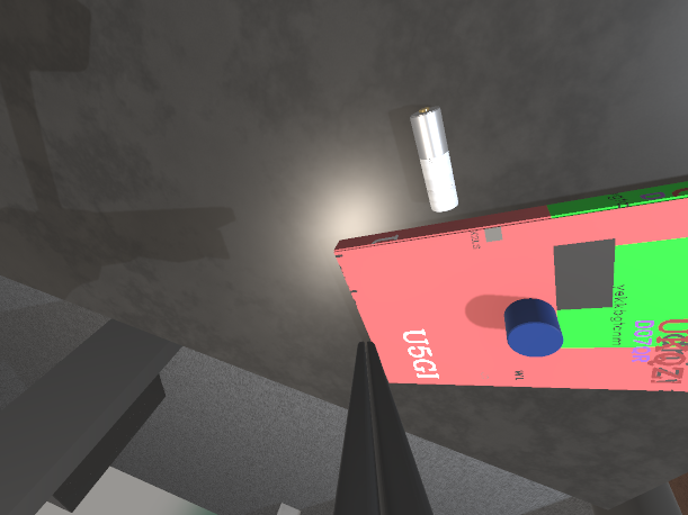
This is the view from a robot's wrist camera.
Tell me if the surface at (445, 146) is nearer to the camera than 40 cm. Yes or no?
yes
Range to the surface at (423, 378)? No need to be exact.
26 cm
the depth at the book @ (560, 258)? No need to be exact.
17 cm
Between the surface at (143, 50) and the battery @ (435, 157), what's closest to the camera?
the battery @ (435, 157)
Is the cylinder @ (533, 327) more distant from the camera than 8 cm? Yes or no?
yes
